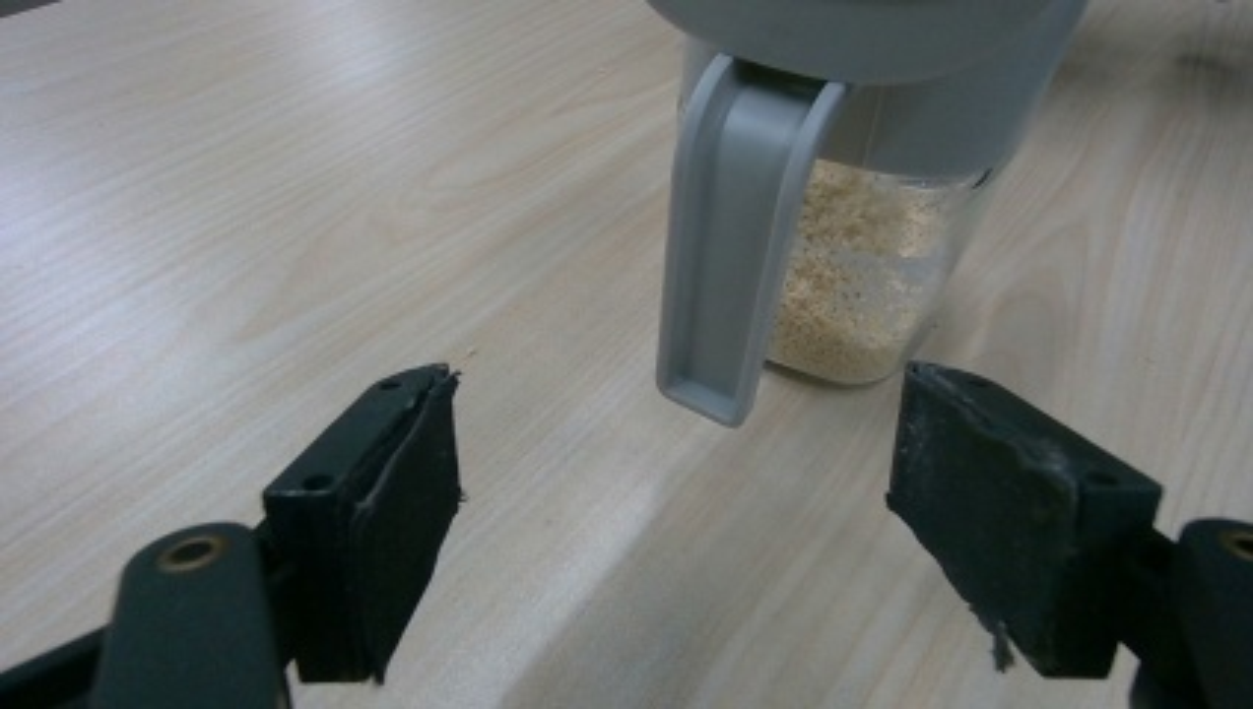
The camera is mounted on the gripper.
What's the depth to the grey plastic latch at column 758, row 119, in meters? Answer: Around 0.106 meters.
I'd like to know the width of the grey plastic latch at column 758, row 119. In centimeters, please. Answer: Around 2.2 centimeters.
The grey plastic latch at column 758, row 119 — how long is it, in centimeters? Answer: Around 7.0 centimeters.
